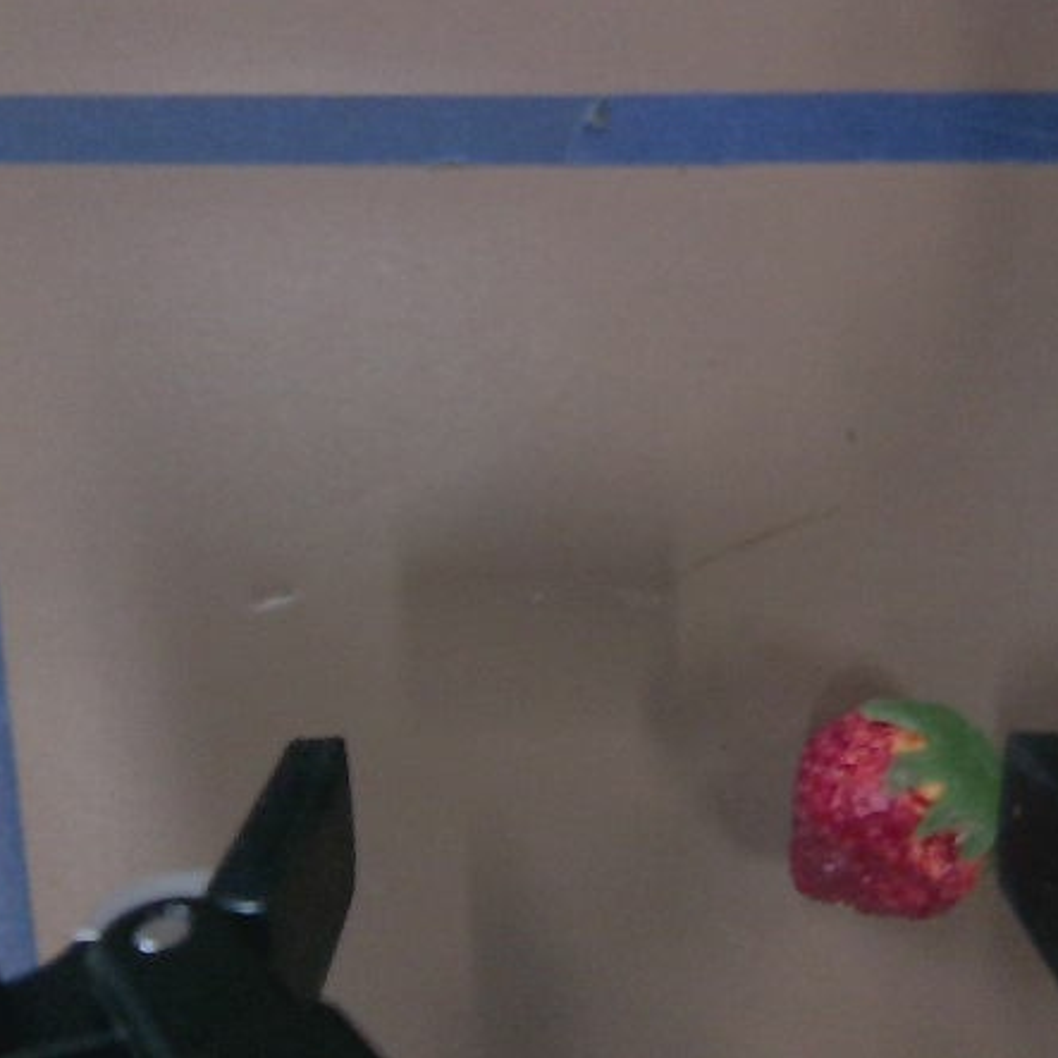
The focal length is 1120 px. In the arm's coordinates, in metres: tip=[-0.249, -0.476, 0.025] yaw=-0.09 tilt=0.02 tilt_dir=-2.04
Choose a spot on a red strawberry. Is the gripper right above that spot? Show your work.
Red strawberry: pixel (894, 813)
Spot straight below the gripper: (666, 708)
Offset right in the image ≈ 0.032 m
Offset up in the image ≈ -0.004 m
Image right, in the arm's axes = (cos(yaw), sin(yaw)) = (cos(-0.09), sin(-0.09)) = (0.996, -0.090)
Image up, in the arm's axes = (-sin(yaw), cos(yaw)) = (0.090, 0.996)
Move = offset right · image right + offset up · image up = 0.032 · (0.996, -0.090) + (-0.004) · (0.090, 0.996) = (0.032, -0.007) m
Target = tip + move = (-0.249, -0.476) + (0.032, -0.007) = (-0.217, -0.483) m
Distance to move = √(0.032² + (-0.007)²) = 0.033 m
Lined up (within 0.02 m)? 0.033 ≥ 0.02, so no
